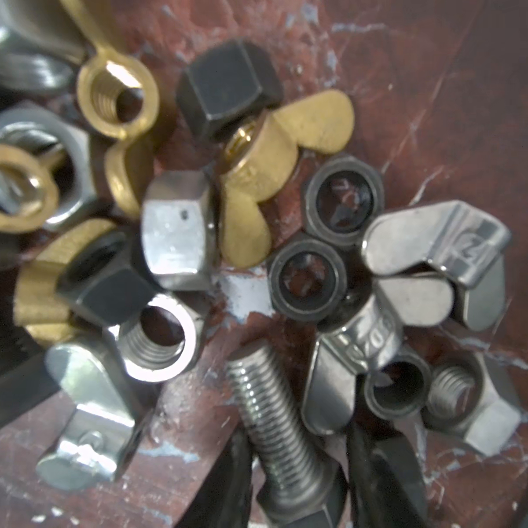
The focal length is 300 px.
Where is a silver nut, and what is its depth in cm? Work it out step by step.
Position in the image: (177, 217)
Opposite edges: (141, 230), (215, 230)
Apparent span = 215 - 141 = 74 px
Physical span ≈ 1.5 cm
Distance = focal length * physical span / apparent span = 300 * 1.5 / 74 = 6.1 cm
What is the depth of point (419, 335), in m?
0.095
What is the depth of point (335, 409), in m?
0.082
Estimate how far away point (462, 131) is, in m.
0.085
